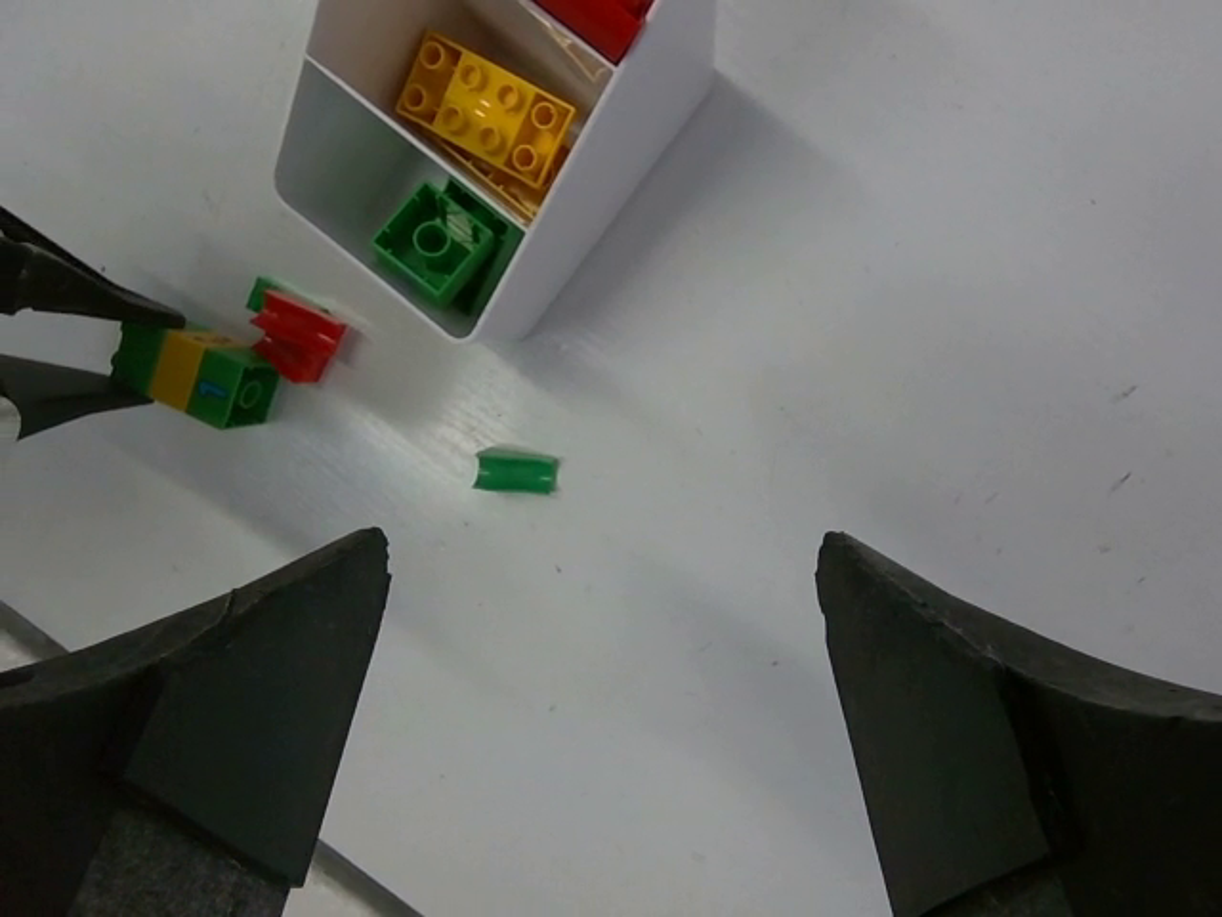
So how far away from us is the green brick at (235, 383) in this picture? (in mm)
322 mm
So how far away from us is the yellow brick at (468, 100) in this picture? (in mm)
275 mm
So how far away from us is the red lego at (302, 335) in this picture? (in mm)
327 mm
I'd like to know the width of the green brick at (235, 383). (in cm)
3.4 cm
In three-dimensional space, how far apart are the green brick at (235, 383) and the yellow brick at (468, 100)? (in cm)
15.6 cm
